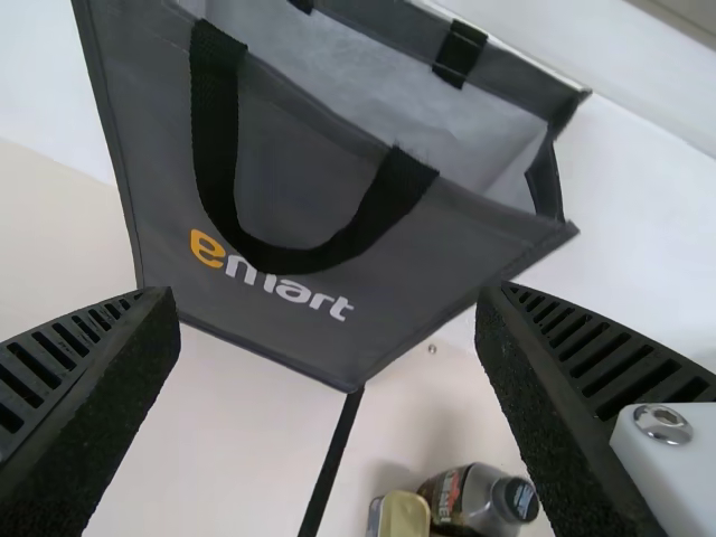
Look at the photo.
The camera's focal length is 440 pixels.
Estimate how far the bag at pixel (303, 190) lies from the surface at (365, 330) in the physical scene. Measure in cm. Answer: About 17.9 cm
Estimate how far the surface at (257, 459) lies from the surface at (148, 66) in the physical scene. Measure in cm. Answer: About 40.8 cm
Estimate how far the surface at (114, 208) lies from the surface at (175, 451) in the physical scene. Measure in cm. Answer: About 32.4 cm
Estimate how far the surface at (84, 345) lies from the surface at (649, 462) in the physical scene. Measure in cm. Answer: About 9.7 cm
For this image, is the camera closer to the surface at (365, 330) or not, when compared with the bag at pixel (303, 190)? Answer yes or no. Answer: No
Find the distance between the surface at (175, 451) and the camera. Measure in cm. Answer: About 46.8 cm
